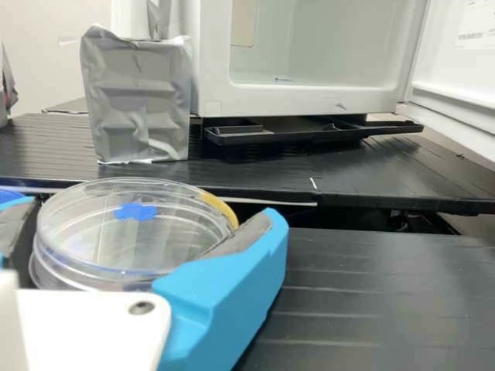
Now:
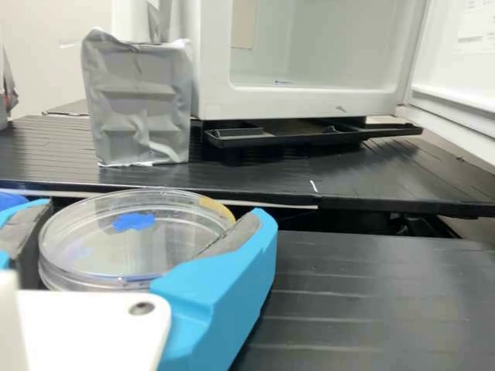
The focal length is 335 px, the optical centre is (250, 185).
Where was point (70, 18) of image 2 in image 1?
[70, 17]
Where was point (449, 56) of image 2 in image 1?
[450, 53]
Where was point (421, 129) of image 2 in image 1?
[422, 126]
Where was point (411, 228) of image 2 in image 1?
[411, 225]
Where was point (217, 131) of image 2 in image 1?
[217, 128]
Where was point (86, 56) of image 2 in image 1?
[85, 52]
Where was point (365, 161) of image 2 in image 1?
[365, 158]
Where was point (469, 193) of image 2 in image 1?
[469, 190]
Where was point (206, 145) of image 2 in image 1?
[205, 143]
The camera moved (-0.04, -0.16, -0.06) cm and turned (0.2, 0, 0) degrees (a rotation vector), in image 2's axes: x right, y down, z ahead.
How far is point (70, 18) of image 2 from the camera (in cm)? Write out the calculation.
Same point in image 1: (70, 17)
Lens distortion: small
Corrected for the turn = (70, 17) rotated by (-0.2, 0, 0) degrees = (70, 18)
Disparity in x = 70 - 70 = 0 px, too small to triangulate
Depth ~ 86.6 cm
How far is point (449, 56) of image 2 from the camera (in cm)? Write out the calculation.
Same point in image 1: (450, 53)
Lens distortion: small
Corrected for the turn = (450, 53) rotated by (-0.2, 0, 0) degrees = (450, 54)
Disparity in y = 54 - 56 = -2 px, too small to triangulate
Depth ~ 37.1 cm
